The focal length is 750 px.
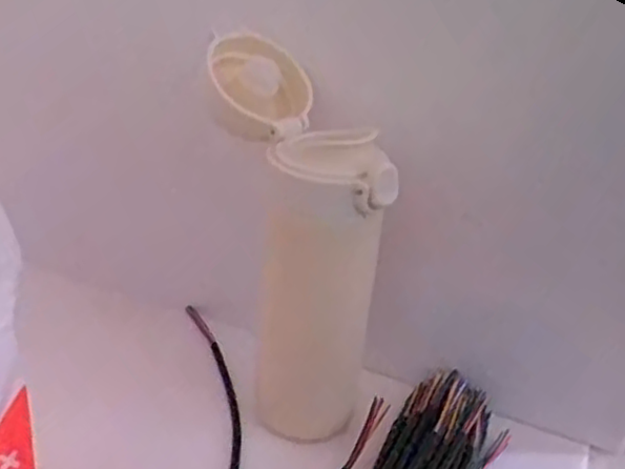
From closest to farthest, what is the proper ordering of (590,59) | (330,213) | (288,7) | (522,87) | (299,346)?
(590,59)
(522,87)
(330,213)
(299,346)
(288,7)

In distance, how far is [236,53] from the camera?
0.421m

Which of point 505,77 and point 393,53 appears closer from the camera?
point 505,77

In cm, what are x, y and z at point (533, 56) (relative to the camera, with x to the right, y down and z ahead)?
(9.0, -7.2, 30.0)

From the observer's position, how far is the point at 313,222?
386mm

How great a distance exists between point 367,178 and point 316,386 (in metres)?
0.142

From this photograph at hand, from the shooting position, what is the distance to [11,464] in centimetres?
33.9

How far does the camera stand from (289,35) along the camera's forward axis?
0.542 metres

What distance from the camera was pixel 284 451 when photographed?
17.62 inches

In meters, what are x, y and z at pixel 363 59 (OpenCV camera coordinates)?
(0.033, -0.113, 0.482)

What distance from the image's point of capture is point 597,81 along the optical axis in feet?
0.806

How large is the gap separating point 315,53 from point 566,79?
27.5 centimetres

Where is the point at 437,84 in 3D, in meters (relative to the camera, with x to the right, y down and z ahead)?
(0.071, -0.085, 0.419)

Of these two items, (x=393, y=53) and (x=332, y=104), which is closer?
(x=393, y=53)

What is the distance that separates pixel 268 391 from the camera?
1.488ft

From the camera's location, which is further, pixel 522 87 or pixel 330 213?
pixel 330 213

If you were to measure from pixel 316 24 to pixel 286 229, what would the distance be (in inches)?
7.24

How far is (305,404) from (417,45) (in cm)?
21.9

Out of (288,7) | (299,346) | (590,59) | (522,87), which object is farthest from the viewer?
(288,7)

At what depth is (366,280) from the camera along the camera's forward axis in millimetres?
409

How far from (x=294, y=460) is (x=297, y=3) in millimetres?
306

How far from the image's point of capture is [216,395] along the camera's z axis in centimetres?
49.3

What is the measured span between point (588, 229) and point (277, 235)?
0.522 feet
